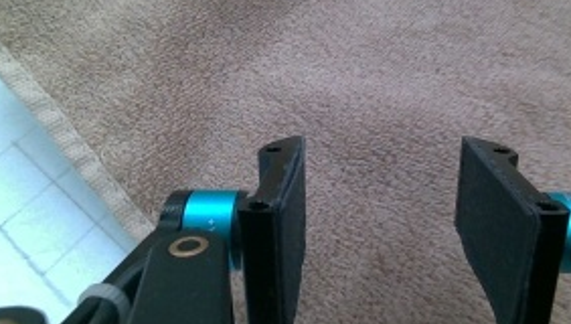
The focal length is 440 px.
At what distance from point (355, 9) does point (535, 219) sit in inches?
5.33

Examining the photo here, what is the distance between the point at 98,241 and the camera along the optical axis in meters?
0.142

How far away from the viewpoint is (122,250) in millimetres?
137

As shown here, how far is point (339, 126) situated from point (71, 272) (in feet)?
0.302

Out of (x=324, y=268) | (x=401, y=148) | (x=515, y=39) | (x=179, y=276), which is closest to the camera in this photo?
(x=179, y=276)

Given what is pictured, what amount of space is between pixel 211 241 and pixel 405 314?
0.071 m

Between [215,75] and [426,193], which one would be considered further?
[215,75]

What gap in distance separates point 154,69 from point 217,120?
0.118 feet

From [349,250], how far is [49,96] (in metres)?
0.125

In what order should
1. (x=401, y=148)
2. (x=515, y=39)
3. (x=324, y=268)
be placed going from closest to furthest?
(x=324, y=268) → (x=401, y=148) → (x=515, y=39)

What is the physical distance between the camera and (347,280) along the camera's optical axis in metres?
0.118

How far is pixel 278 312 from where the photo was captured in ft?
0.249

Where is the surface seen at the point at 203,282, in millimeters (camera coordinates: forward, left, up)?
(62, 11, -16)

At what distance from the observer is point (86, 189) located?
0.152 meters

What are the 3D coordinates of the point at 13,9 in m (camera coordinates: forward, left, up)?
(0.195, 0.112, 0.064)

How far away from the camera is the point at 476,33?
0.168 metres

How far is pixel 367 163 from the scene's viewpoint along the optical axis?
13.5 centimetres

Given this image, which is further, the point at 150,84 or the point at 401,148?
the point at 150,84

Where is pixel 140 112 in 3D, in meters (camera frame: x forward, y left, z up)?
(0.163, 0.051, 0.018)

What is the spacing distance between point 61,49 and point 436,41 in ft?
0.483

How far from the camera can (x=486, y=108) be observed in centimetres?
14.8

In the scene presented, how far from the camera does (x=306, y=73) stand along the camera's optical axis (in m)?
0.164

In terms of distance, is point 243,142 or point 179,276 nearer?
point 179,276
